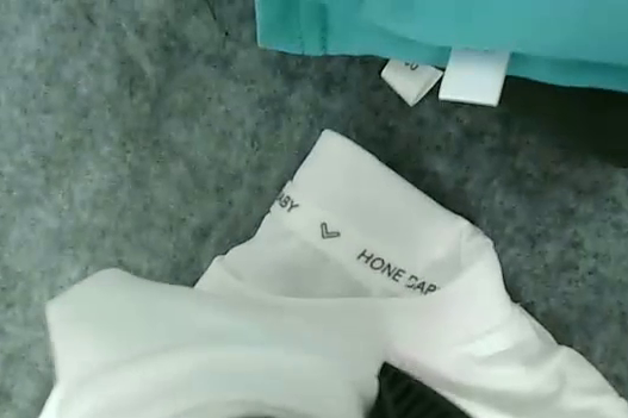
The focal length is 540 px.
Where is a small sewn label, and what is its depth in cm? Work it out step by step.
Location: (476, 73)
Opposite edges: (445, 72), (504, 80)
Size in pixels = sqrt((504 - 445)^2 + (80 - 72)^2) = 60 px
Real size ≈ 1.3 cm
Depth = focal length * real size / size in pixels = 540 * 1.3 / 60 = 11.7 cm
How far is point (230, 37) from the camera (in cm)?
16.4
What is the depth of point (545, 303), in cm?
17.0
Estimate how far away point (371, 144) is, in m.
0.166
